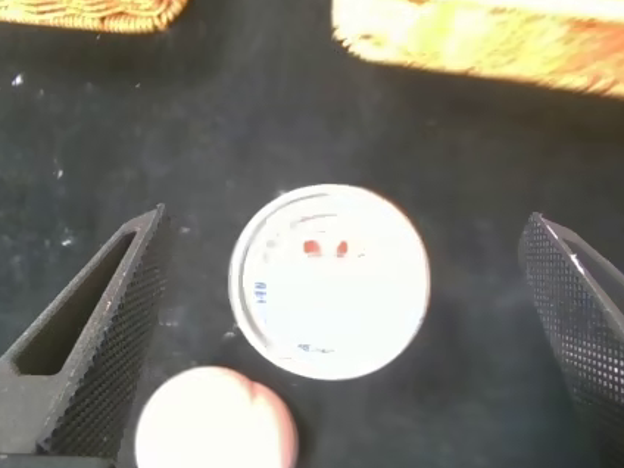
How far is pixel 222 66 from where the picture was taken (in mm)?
246

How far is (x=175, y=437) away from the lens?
0.673 ft

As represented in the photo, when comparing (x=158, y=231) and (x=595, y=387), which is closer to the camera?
(x=595, y=387)

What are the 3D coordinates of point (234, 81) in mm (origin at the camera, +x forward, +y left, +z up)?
(245, 39, 77)

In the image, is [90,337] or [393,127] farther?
[393,127]

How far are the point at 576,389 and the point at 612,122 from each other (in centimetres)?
17.2

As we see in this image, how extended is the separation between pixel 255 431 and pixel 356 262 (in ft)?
0.340

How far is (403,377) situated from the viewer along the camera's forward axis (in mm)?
228

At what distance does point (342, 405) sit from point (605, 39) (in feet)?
0.623

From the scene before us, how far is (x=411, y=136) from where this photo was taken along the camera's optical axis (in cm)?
23.3

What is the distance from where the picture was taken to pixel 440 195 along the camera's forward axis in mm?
230

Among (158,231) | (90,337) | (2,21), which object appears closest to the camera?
(90,337)

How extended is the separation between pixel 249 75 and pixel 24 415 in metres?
0.204

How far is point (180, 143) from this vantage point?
0.810ft

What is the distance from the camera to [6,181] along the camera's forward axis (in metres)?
0.257

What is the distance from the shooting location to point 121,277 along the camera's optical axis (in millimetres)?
100

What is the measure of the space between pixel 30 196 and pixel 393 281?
0.693 ft

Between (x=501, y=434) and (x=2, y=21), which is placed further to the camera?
(x=2, y=21)

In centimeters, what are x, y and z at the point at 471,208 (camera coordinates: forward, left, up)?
(22.8, -7.6, 1.2)

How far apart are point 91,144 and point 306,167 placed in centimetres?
11.5

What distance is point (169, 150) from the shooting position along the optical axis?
0.247 m

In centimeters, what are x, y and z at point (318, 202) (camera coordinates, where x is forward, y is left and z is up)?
(14.7, -0.2, 1.0)

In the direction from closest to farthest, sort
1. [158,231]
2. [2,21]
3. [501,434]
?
[158,231] < [501,434] < [2,21]
